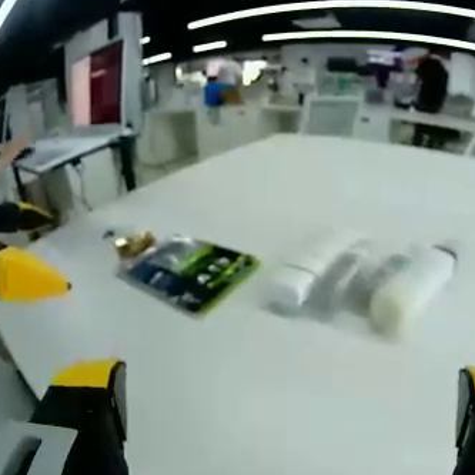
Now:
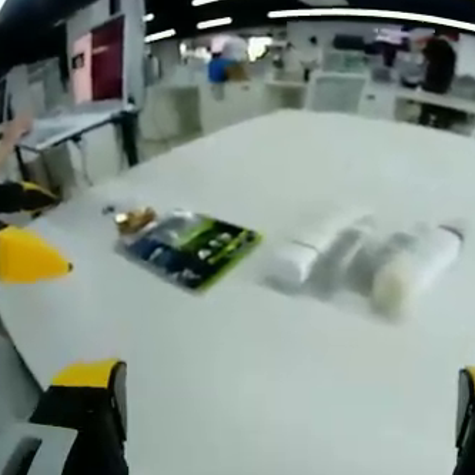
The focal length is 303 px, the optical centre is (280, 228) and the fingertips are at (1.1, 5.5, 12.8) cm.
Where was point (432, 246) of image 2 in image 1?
[427, 266]
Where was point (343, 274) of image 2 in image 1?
[340, 296]
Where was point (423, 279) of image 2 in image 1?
[419, 299]
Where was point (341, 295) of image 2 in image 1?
[339, 317]
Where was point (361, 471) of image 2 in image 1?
out of view
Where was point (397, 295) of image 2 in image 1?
[394, 316]
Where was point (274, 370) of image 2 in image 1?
[274, 389]
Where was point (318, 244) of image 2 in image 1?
[315, 268]
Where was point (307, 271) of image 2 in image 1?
[304, 294]
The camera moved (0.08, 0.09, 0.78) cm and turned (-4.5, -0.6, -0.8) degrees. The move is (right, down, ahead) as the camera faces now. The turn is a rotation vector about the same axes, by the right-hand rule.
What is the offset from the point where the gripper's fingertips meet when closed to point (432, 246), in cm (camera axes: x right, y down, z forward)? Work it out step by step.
Same point in image 1: (427, 266)
Lens distortion: too large to triangulate
Estimated depth ~ 28.7 cm
Right of the camera ~ 15.9 cm
Down from the camera ~ 1.8 cm
From the fingertips = (right, down, depth) - fingertips = (15.9, 1.8, 28.7) - (1.1, 5.5, 12.8) = (14.8, -3.7, 15.9) cm
Between the fingers? no
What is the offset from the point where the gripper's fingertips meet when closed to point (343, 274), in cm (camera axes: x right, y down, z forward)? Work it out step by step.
Same point in image 1: (340, 296)
Lens distortion: small
With the camera's turn undone = (340, 296) rotated by (4.5, 0.6, 0.8) degrees = (342, 272)
Parallax in y = 272 - 274 = -2 px, too small to triangulate
Estimated depth ~ 27.5 cm
Right of the camera = (x - centre x) * depth / focal length = (343 - 280) * 27.5 / 303 = 5.7 cm
Down from the camera = (y - centre y) * depth / focal length = (274 - 228) * 27.5 / 303 = 4.2 cm
From the fingertips = (right, down, depth) - fingertips = (5.7, 4.2, 27.5) - (1.1, 5.5, 12.8) = (4.6, -1.3, 14.7) cm
Between the fingers? no
